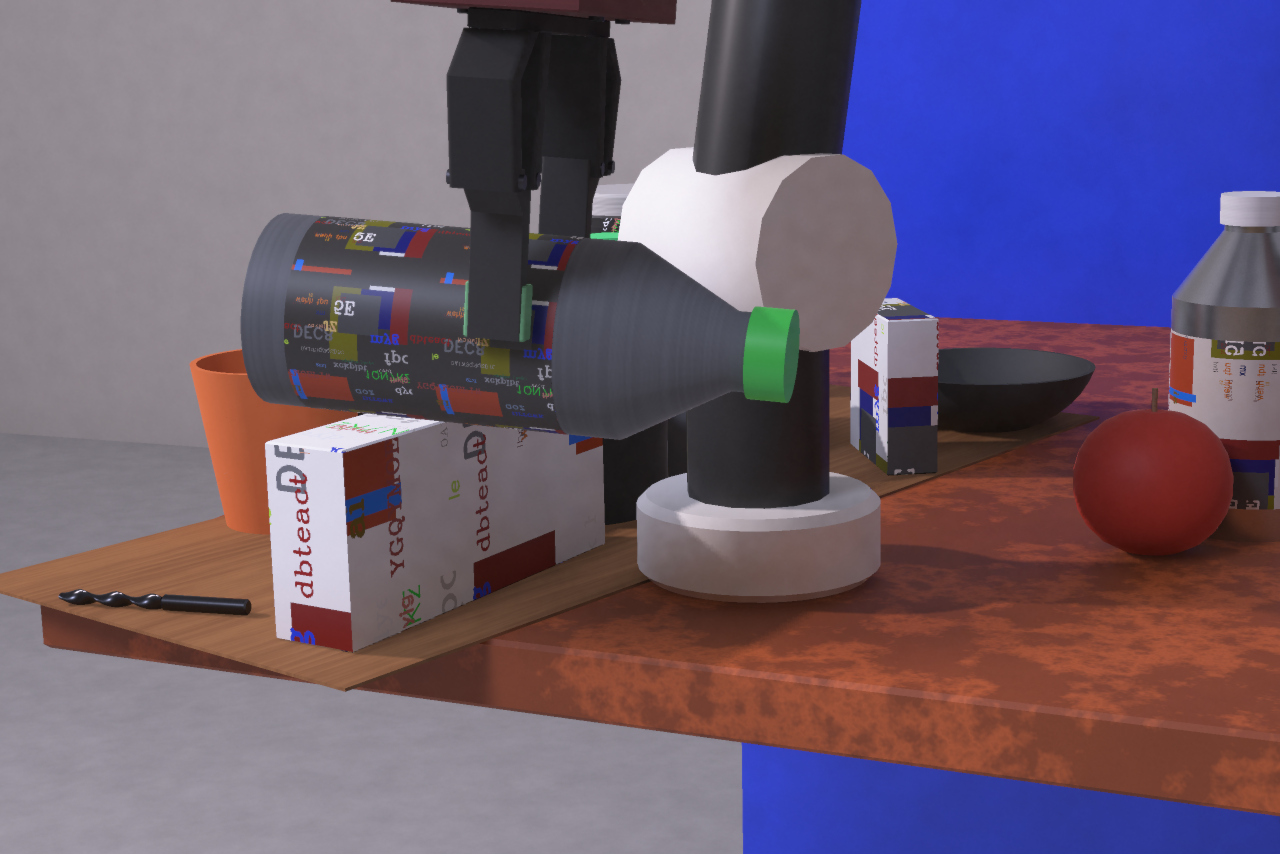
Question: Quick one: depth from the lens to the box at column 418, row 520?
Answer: 0.792 m.

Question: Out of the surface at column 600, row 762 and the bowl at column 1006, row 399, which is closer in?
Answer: The bowl at column 1006, row 399.

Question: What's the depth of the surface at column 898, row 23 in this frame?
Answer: 1.531 m.

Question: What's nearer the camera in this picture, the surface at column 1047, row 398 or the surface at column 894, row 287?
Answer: The surface at column 1047, row 398.

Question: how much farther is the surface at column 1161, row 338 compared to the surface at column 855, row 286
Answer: 0.626 m.

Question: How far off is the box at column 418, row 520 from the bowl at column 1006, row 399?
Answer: 0.424 m.

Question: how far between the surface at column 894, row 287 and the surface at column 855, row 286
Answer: 0.766 m.

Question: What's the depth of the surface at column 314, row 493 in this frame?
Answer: 0.759 m.

